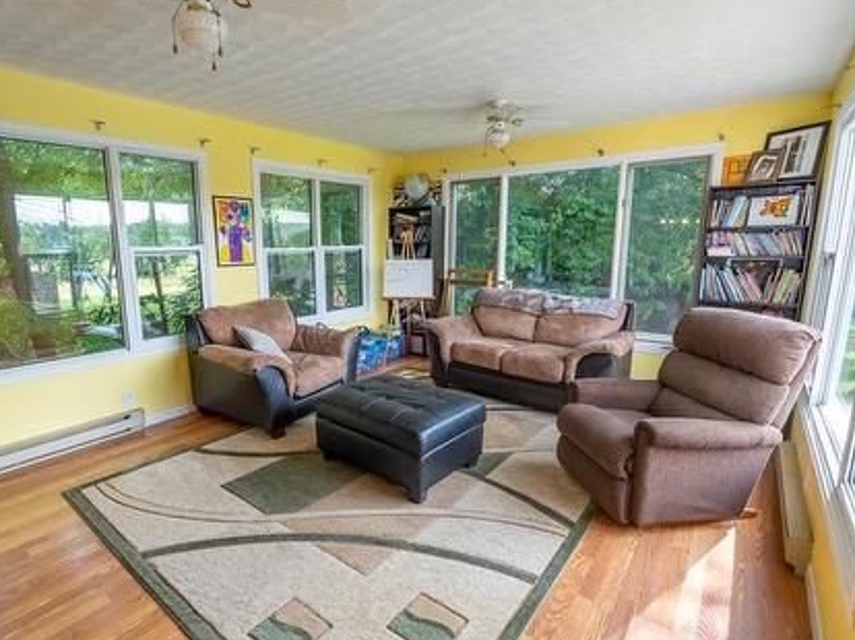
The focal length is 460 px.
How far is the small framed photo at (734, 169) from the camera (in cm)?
360.9
